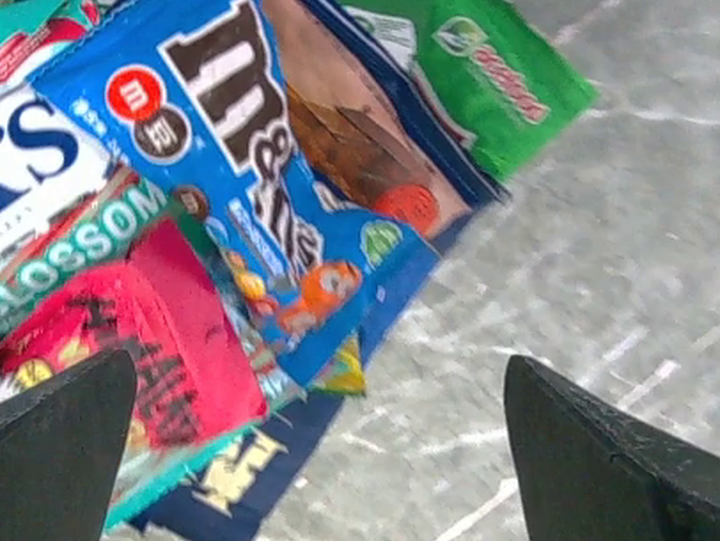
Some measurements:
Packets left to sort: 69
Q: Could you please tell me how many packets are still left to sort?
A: There are 69 packets left to sort.
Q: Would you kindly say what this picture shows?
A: It shows a pile of colourful snack packets on a grey, pale-veined surface, with two dark gripper fingers at the bottom.
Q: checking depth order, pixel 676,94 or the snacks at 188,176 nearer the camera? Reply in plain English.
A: It looks like the snacks at 188,176 is nearer.
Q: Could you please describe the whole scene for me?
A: Assorted shiny packets in blue, red, green and other colours overlap one another on the left and along the top. The right side is mostly a bare grey surface with pale streaks. Two dark gripper fingers reach in from the lower edge.
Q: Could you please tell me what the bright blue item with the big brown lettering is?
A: It is a packet of M&M's candy.
